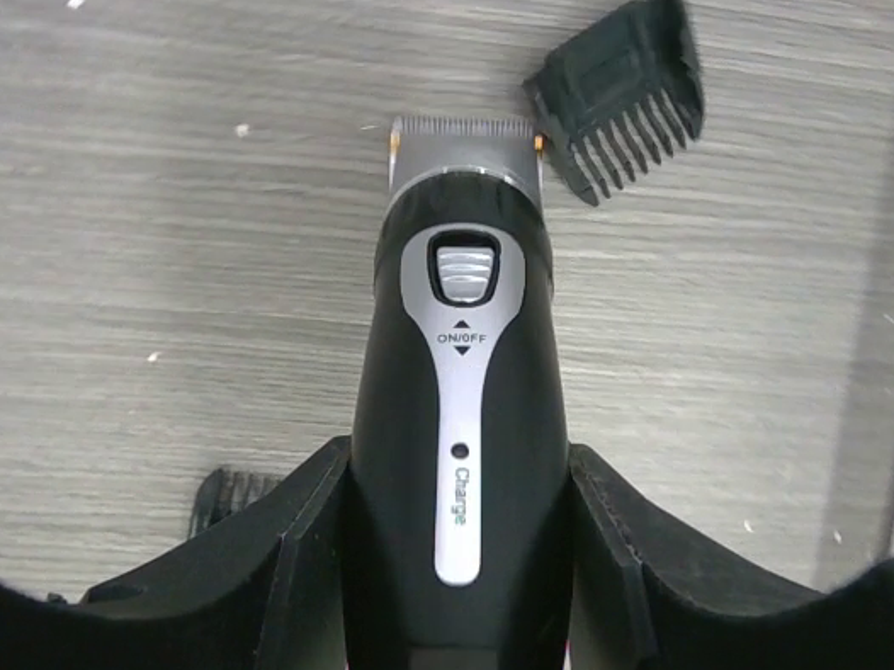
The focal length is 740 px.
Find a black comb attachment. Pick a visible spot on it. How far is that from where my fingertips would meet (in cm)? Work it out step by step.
Where the fingertips would meet: at (453, 459), depth ~ 14.9 cm
Black comb attachment: at (616, 90), depth ~ 21.0 cm
Forward = object depth - fingertip depth = 21.0 - 14.9 = 6.1 cm
Right of the fingertips ~ 4.5 cm
Down from the fingertips ~ -9.8 cm
Distance = sqrt(forward**2 + right**2 + down**2) = sqrt(6.1**2 + 4.5**2 + (-9.8)**2) = 12.4 cm
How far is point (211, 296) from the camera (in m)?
0.22
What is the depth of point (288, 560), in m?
0.09
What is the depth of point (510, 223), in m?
0.15
